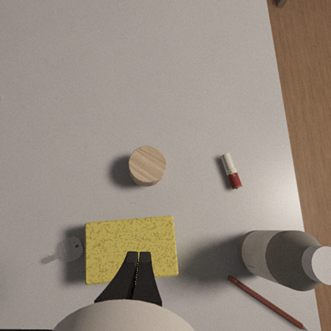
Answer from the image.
Checking the bottle at (286,258) against the key at (67,250), the one with less depth is the bottle.
From where the picture was taken, the pencil at (266,303) is about 0.308 metres away.
Looking through the camera, the spot at (263,271) is about 0.264 metres away.
The sponge at (126,238) appears at a camera distance of 0.282 metres.
Comparing the spot at (197,323) and the spot at (79,104), the smaller distance from the camera belongs to the spot at (197,323).
The range from the camera to the battery at (231,171) is 0.340 metres.
The vector from the battery at (231,171) to the bottle at (286,258) has a length of 0.137 metres.
The distance between the lens and the cylinder at (147,166) is 0.311 metres.
